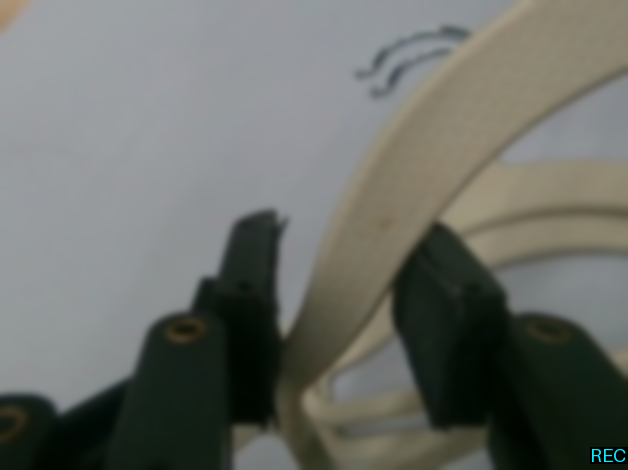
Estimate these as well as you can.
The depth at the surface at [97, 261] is 0.201 metres.
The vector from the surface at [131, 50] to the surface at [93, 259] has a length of 0.125 metres.
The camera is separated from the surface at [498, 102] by 0.071 metres.
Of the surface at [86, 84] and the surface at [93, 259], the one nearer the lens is the surface at [93, 259].
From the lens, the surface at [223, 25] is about 0.248 metres away.
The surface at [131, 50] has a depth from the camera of 0.259 metres.
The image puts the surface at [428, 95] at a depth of 0.072 metres.
